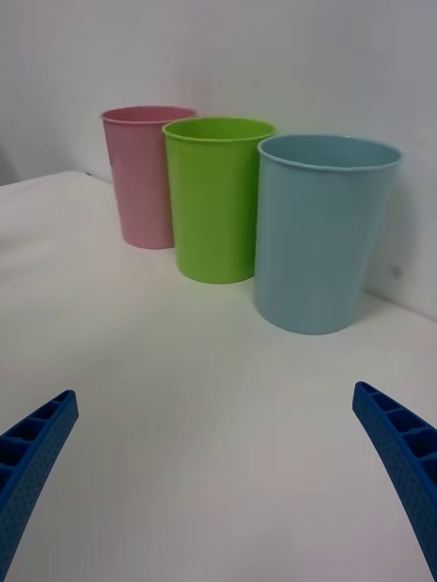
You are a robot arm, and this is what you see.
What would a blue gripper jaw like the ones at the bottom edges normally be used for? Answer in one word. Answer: Grasping
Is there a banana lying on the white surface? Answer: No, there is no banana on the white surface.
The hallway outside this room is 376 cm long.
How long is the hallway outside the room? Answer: The hallway is 376 cm long.
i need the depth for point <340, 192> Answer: Depth: 37.7 cm.
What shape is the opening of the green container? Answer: Round, like a circle
